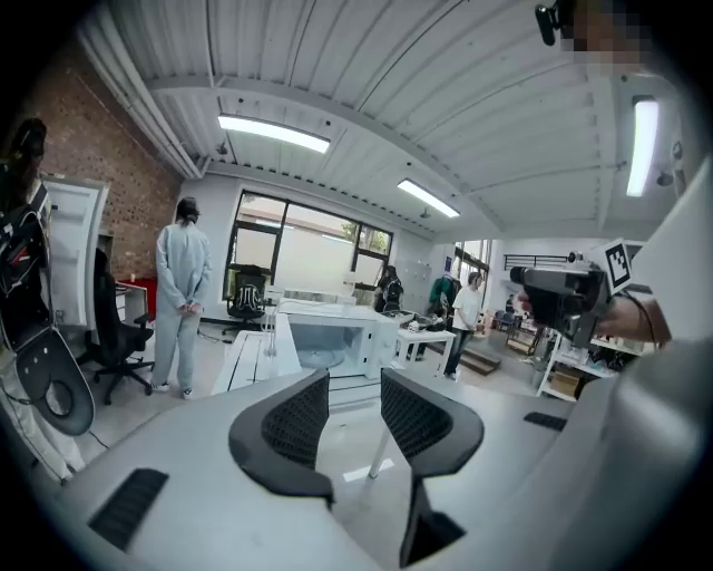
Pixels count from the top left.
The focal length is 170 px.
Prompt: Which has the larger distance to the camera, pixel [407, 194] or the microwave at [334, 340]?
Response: pixel [407, 194]

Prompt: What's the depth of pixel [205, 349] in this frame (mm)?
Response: 1793 mm

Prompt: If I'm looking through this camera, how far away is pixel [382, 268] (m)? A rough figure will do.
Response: 4.31 m

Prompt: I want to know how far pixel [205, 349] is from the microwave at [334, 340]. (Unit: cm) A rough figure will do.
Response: 230 cm

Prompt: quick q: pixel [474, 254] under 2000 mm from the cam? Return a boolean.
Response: false

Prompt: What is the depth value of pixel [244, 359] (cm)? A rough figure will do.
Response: 60 cm

